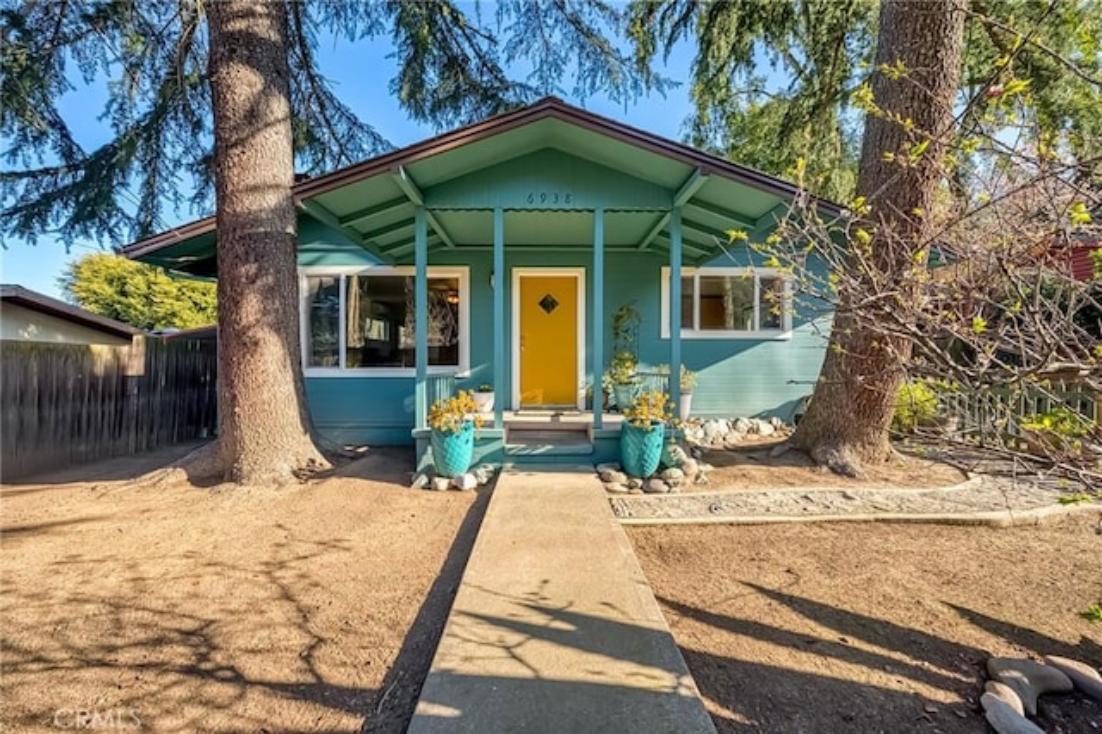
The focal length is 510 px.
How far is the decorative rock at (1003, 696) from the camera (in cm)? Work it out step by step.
Opposite edges: (984, 684), (1025, 710)
Real size ~ 21.3 cm
Apparent size = sqrt((1025 - 984)**2 + (710 - 684)**2) = 49 px
Depth = focal length * real size / apparent size = 510 * 21.3 / 49 = 221.7 cm
